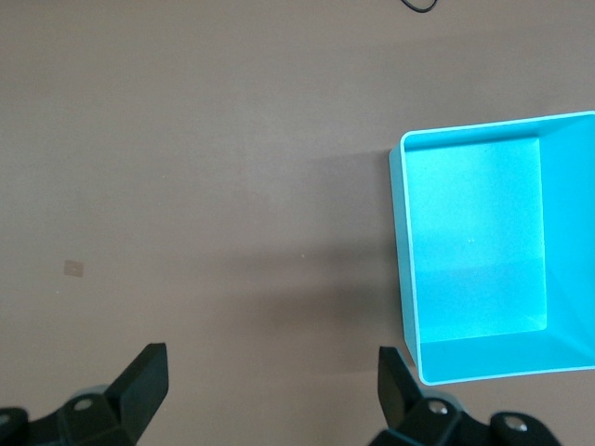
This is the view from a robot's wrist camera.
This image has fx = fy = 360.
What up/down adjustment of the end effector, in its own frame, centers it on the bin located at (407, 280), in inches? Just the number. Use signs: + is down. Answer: 2.0
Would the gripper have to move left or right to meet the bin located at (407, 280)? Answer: right
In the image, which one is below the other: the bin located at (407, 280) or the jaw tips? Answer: the jaw tips
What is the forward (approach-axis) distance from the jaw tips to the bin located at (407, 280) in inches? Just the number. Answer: 12.3
